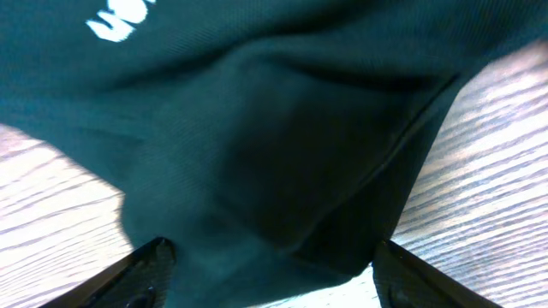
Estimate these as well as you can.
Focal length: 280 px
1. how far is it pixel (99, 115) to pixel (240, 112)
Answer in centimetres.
about 6.2 cm
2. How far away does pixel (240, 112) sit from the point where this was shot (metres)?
about 0.090 m
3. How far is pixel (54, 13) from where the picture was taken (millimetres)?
about 100 mm
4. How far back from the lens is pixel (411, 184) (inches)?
about 4.1 in
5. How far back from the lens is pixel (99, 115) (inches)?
about 4.4 in
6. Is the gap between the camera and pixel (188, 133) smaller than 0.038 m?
no
